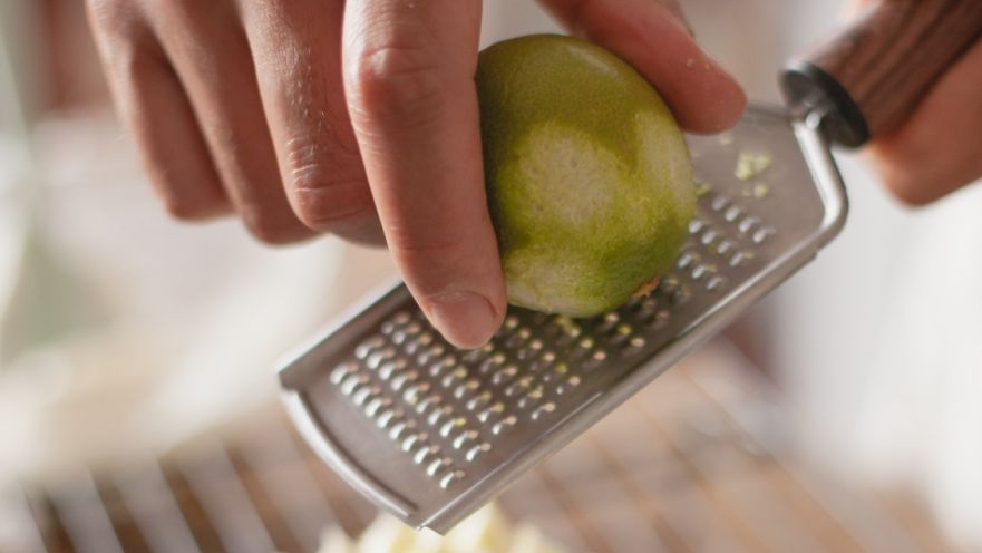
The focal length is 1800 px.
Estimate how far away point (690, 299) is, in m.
0.362
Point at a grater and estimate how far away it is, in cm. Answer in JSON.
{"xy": [596, 365], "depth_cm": 35.5}
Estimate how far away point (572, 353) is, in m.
0.361
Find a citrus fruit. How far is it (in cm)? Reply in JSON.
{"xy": [579, 175], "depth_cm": 33.6}
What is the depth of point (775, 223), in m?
0.371
